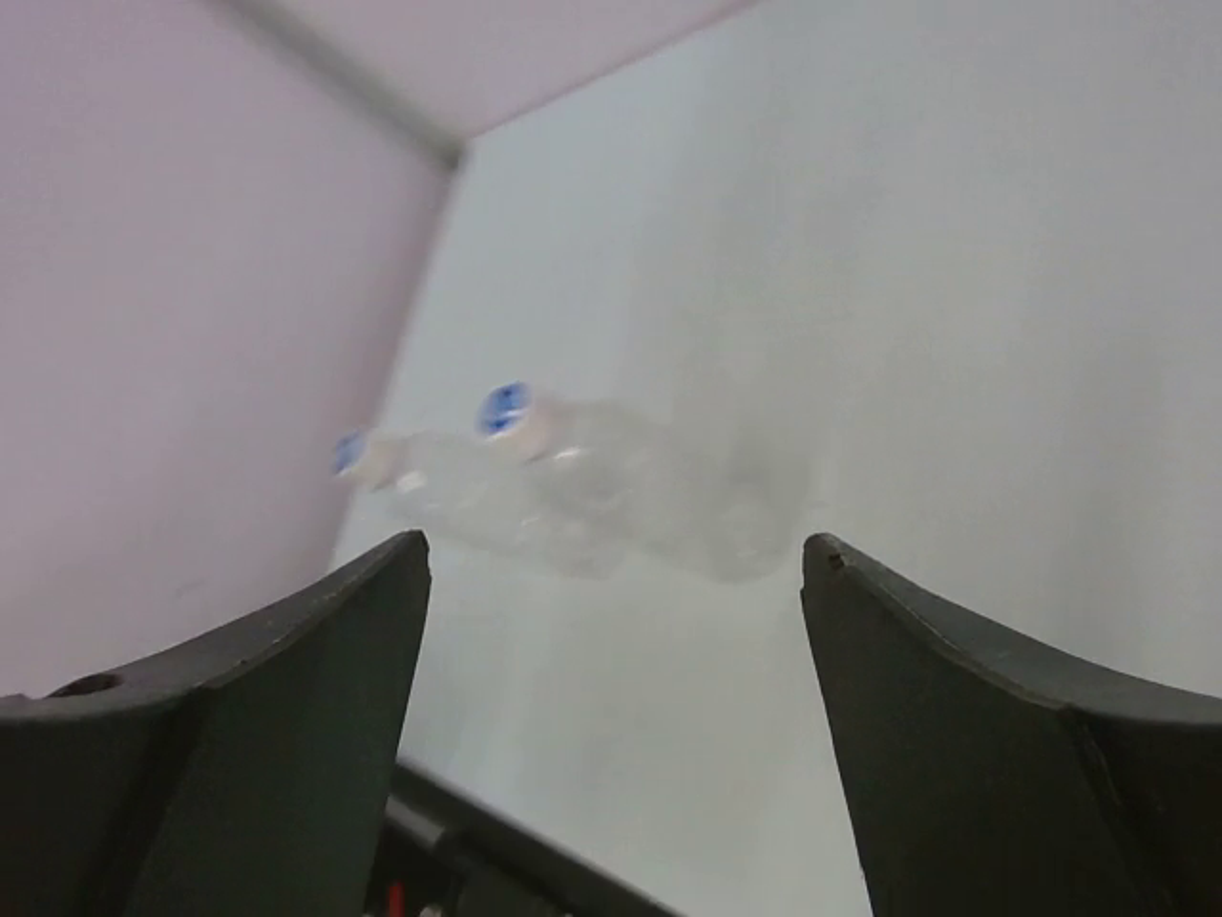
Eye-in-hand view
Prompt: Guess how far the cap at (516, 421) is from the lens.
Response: About 32.1cm.

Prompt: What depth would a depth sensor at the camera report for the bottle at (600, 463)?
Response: About 34.8cm.

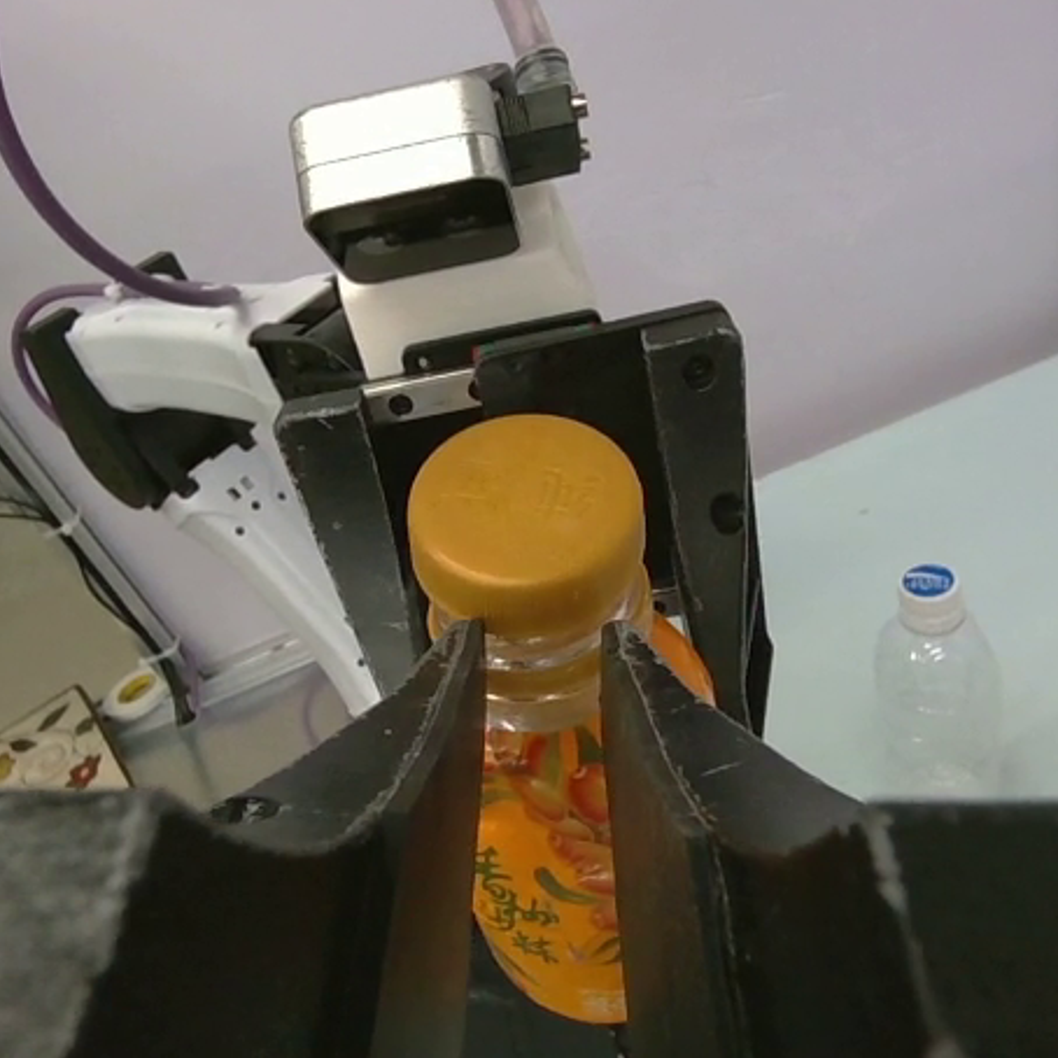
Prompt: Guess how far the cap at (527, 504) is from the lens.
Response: About 14.7cm.

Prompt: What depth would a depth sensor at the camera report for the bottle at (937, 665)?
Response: About 46.6cm.

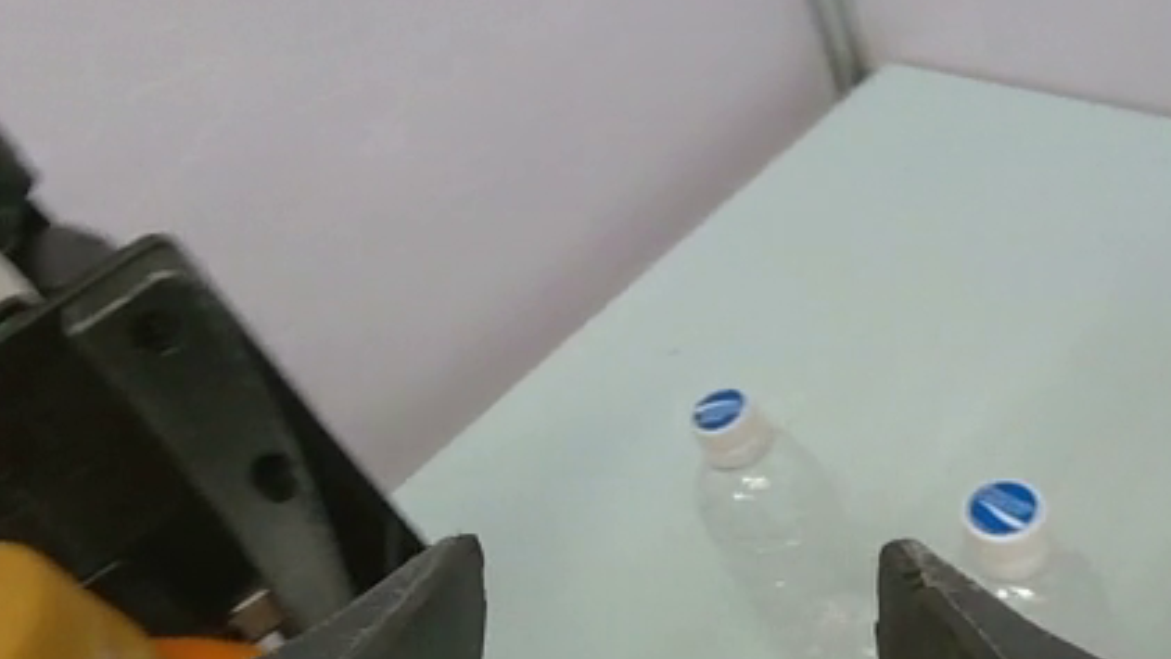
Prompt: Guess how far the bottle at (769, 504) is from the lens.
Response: About 49.1cm.

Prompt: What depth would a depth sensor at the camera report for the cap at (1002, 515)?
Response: About 38.1cm.

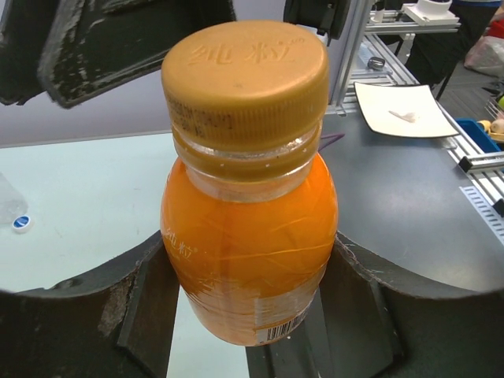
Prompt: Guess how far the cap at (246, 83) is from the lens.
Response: About 6.1cm.

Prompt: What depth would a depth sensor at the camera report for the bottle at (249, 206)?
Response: About 8.2cm.

